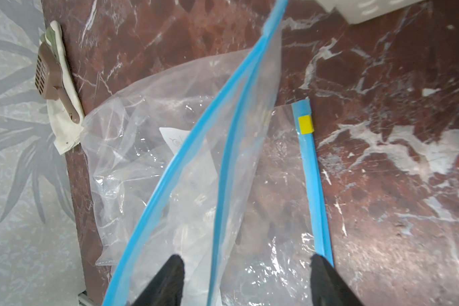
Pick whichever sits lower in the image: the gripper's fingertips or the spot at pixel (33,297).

The spot at pixel (33,297)

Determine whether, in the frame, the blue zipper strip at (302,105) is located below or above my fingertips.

Above

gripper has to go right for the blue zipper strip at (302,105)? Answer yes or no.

Yes

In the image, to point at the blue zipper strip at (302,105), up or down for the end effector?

Up

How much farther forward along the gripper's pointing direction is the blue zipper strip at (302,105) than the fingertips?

115 mm

